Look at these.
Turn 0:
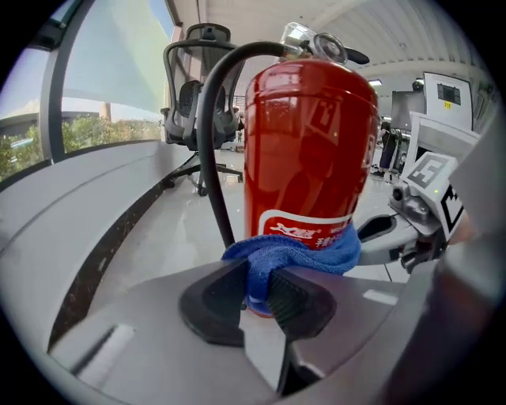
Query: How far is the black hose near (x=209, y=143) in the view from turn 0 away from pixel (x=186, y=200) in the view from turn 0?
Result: Approximately 73.6 centimetres.
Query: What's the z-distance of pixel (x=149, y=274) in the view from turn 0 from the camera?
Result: Approximately 28.0 centimetres.
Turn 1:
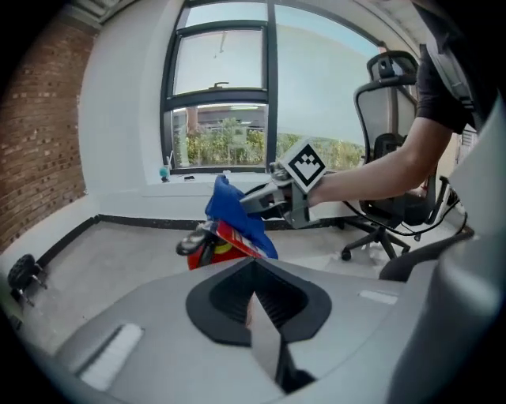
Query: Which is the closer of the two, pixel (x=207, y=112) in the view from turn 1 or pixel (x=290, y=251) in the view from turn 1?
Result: Pixel (x=290, y=251) in the view from turn 1.
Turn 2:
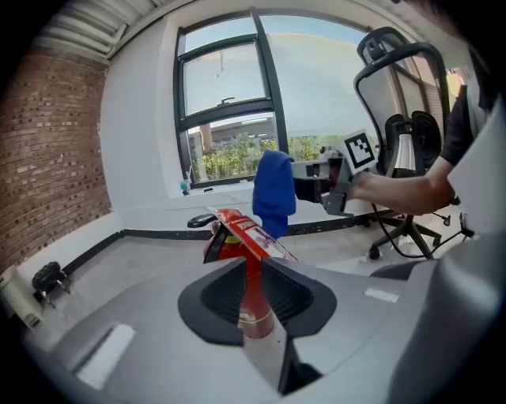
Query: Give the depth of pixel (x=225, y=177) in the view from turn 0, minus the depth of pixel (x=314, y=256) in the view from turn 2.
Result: 54.1 centimetres.
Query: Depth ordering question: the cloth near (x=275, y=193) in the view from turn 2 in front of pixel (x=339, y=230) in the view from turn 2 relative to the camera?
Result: Yes.
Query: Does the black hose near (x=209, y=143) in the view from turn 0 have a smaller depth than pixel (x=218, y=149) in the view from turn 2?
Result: Yes.
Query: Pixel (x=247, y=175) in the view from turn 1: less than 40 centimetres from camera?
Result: No.
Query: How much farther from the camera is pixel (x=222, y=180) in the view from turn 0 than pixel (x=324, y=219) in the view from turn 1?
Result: 18.4 centimetres.
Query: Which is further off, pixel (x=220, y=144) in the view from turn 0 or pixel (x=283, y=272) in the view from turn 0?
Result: Pixel (x=220, y=144) in the view from turn 0.
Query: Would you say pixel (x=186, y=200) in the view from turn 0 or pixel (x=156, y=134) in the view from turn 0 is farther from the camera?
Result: Pixel (x=156, y=134) in the view from turn 0.
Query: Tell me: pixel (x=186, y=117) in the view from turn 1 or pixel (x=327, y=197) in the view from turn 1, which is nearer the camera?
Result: Pixel (x=327, y=197) in the view from turn 1.
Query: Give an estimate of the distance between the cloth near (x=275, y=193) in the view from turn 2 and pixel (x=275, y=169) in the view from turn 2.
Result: Approximately 4.1 centimetres.
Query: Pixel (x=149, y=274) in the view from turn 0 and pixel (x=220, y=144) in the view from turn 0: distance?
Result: Approximately 77.5 centimetres.
